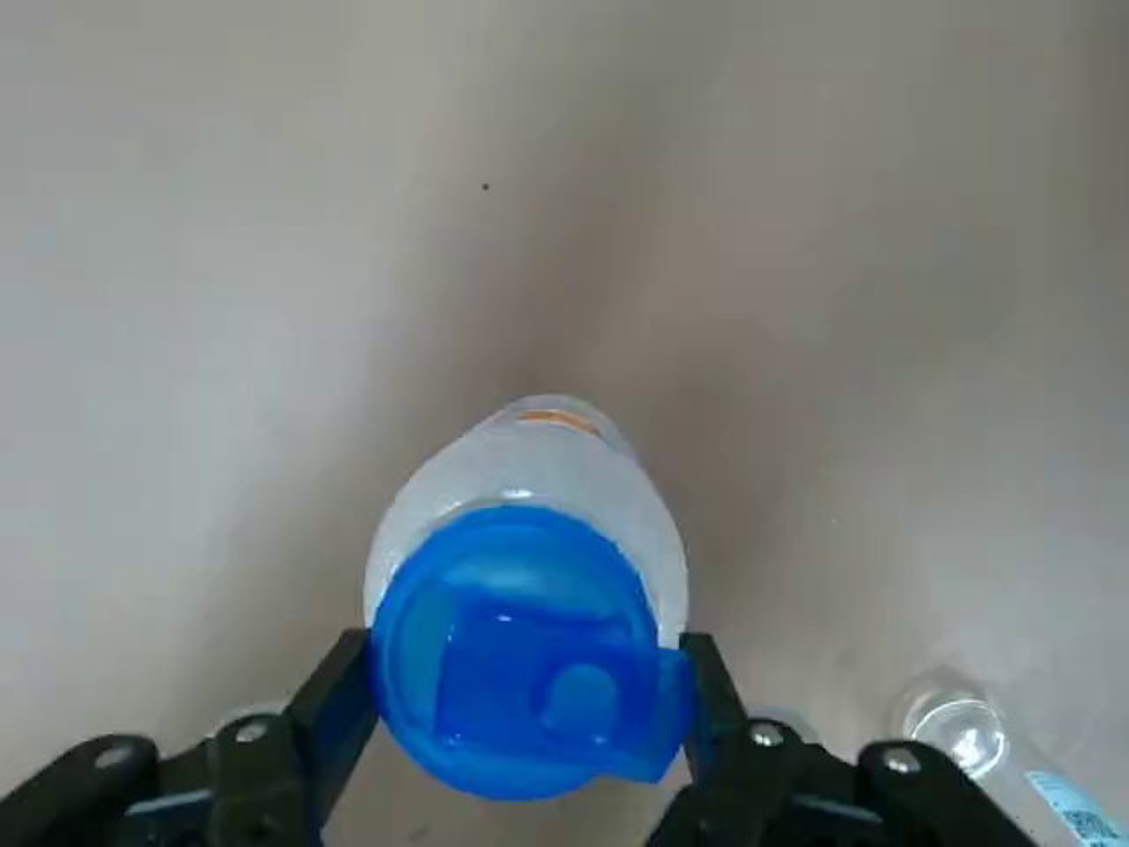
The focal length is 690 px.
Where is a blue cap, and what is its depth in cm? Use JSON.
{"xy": [526, 680], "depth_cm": 13.6}
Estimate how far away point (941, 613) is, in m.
0.39
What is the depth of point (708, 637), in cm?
14.0
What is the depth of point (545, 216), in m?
0.37
